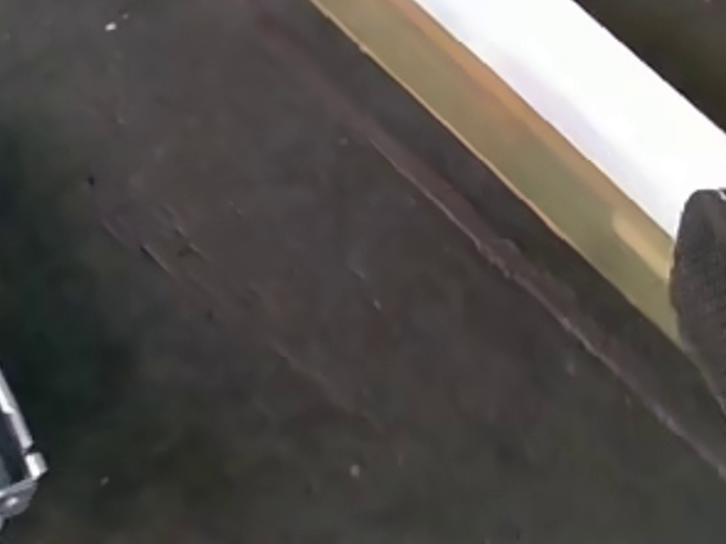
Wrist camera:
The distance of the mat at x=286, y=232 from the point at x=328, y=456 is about 74 mm.
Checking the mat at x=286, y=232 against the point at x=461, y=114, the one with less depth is the mat at x=286, y=232.
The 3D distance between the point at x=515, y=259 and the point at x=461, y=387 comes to 56 mm.
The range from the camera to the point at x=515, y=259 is 370 mm.
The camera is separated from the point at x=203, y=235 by 327 mm.
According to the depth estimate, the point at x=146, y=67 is 352 mm from the camera.
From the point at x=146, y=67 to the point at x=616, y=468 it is 198 mm.
